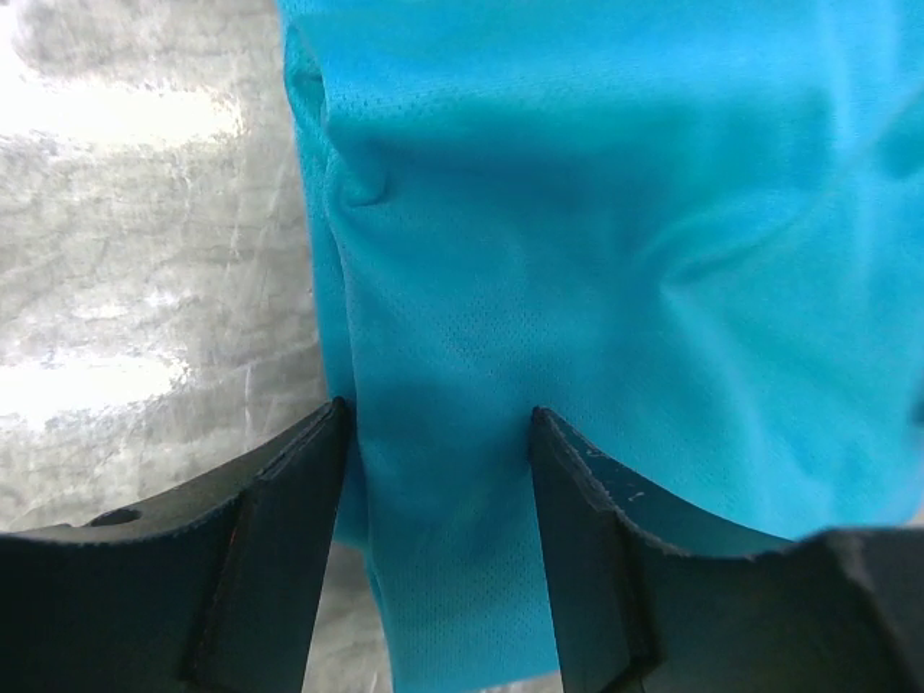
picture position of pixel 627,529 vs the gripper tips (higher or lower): lower
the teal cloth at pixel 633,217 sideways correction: 4.9 centimetres right
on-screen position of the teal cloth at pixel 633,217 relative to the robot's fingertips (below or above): above
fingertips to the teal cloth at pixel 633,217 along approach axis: 3.6 centimetres
